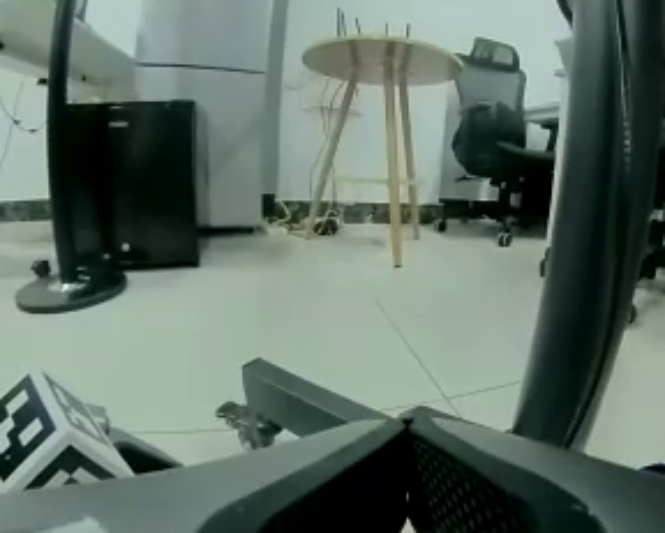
(1) Assess if the spot at <319, 423> is at a larger distance from the camera than the spot at <617, 393>.
Solution: No
(2) Going by depth from the camera, is the spot at <372, 368> the nearer one relative to the spot at <264, 284>?
Solution: Yes
(3) Tell me: the spot at <271, 148> or the spot at <169, 312>, which is nearer the camera?
Solution: In this photo, of the spot at <271, 148> and the spot at <169, 312>, the one closer to the camera is the spot at <169, 312>.
(4) Work out how far the spot at <460, 208> is from the camera's viewpoint. (in inches)
Solution: The camera's distance to the spot at <460, 208> comes out to 85.8 in.
